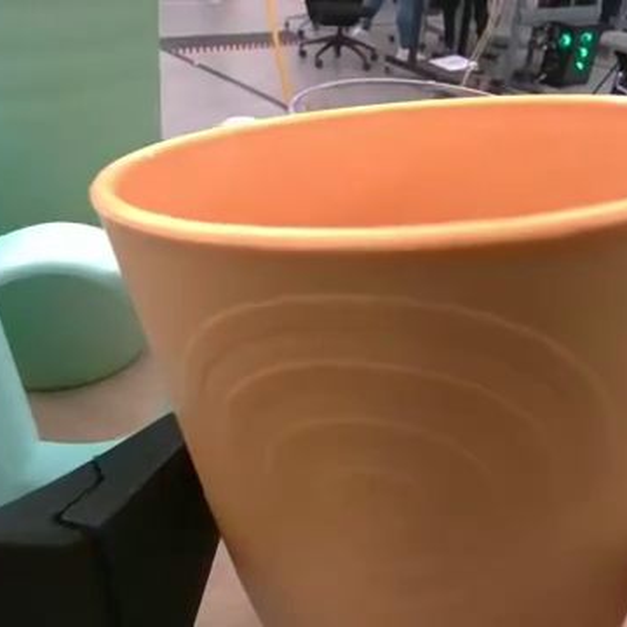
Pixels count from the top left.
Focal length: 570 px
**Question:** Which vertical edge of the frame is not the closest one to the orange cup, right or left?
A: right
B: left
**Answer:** B: left

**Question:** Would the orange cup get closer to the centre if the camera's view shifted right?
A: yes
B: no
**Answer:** A: yes

